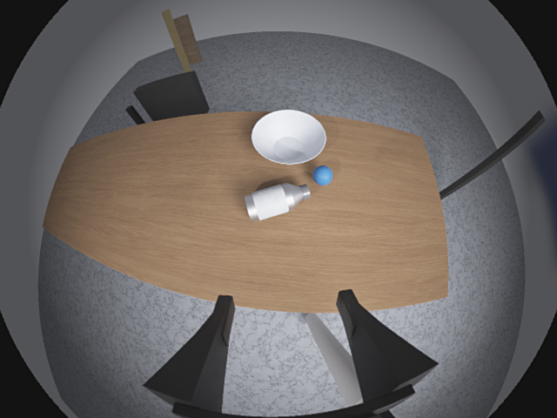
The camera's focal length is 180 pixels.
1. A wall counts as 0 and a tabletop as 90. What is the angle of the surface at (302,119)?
approximately 39 deg
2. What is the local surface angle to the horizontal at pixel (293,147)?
approximately 0 deg
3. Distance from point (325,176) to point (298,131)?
approximately 15 cm
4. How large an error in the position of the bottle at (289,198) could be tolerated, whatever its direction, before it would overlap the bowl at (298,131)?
approximately 4 cm
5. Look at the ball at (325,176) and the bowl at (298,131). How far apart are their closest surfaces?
approximately 2 cm
